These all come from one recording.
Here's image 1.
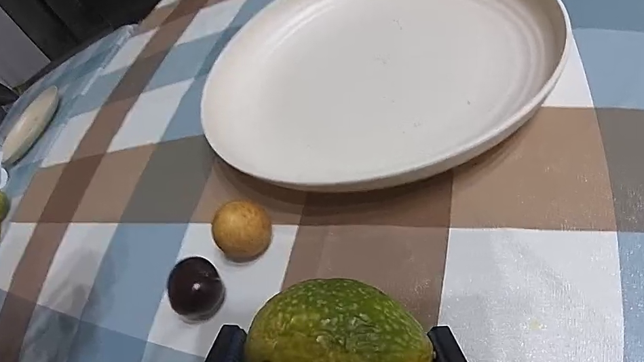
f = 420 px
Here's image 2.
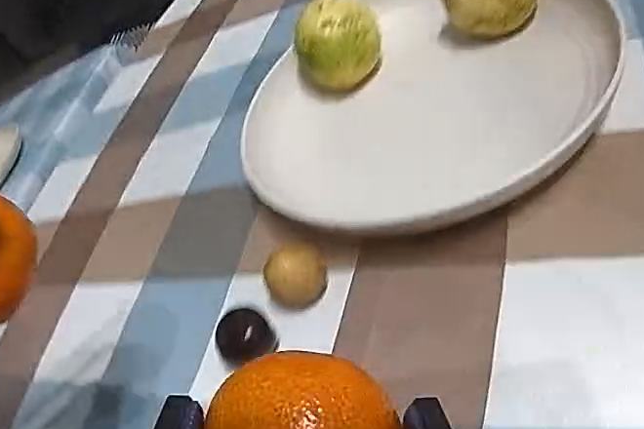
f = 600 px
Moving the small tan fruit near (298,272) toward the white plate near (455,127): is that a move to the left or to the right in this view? right
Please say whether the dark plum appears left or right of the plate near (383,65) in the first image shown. left
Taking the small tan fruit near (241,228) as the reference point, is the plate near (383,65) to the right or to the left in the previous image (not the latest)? right
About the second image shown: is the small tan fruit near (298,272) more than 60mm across no
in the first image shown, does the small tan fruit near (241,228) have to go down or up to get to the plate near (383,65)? up
